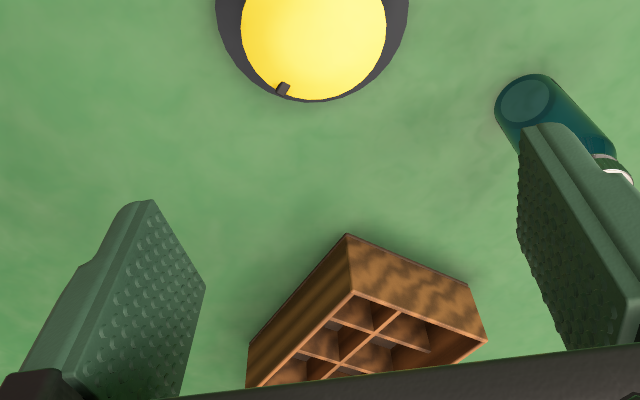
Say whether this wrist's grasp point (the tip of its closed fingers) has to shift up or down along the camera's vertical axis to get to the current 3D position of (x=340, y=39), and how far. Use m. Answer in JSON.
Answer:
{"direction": "up", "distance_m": 0.112}

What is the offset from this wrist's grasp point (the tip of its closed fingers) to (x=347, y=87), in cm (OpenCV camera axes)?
(1.5, -8.8, 21.7)

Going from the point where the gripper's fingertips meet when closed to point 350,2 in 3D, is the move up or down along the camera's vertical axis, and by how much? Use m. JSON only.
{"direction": "up", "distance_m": 0.132}

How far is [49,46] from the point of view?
1.203 ft

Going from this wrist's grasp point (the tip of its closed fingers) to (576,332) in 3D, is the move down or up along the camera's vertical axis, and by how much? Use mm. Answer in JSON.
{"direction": "down", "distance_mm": 22}

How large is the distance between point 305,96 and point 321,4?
0.07 meters

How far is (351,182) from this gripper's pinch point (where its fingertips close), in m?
0.34

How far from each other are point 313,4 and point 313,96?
71 mm

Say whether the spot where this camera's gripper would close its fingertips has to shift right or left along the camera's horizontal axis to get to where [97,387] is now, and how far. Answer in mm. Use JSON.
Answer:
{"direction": "left", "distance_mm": 50}

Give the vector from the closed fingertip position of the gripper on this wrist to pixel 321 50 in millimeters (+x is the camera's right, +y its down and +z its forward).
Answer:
(-5, -106, 186)

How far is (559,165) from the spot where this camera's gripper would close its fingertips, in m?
0.06

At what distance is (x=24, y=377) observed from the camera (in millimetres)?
87

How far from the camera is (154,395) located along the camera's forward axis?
11.1cm

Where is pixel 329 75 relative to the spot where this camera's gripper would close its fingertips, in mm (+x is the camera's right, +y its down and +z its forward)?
(1, -93, 200)

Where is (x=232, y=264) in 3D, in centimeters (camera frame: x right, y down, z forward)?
(-10.0, 7.3, 53.4)

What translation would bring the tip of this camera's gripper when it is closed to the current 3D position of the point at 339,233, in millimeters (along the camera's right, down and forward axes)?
(15, 31, 378)

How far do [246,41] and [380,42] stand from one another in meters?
0.09

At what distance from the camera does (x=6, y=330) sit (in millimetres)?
598

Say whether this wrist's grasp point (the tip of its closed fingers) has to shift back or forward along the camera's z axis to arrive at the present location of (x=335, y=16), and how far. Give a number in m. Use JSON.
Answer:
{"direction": "forward", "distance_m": 0.172}

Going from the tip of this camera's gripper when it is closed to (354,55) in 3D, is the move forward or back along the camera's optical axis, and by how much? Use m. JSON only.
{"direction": "forward", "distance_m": 0.192}
